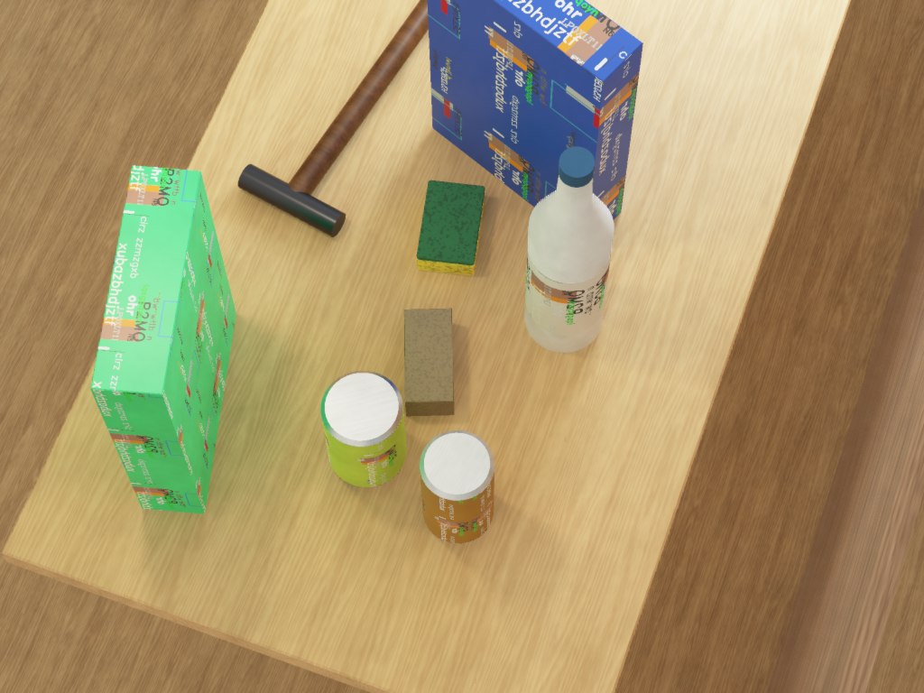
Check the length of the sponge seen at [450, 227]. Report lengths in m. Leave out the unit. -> 0.09
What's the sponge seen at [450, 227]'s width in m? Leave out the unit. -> 0.06
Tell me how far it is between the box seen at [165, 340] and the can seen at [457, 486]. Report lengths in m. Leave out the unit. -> 0.29
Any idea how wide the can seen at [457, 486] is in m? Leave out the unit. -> 0.06
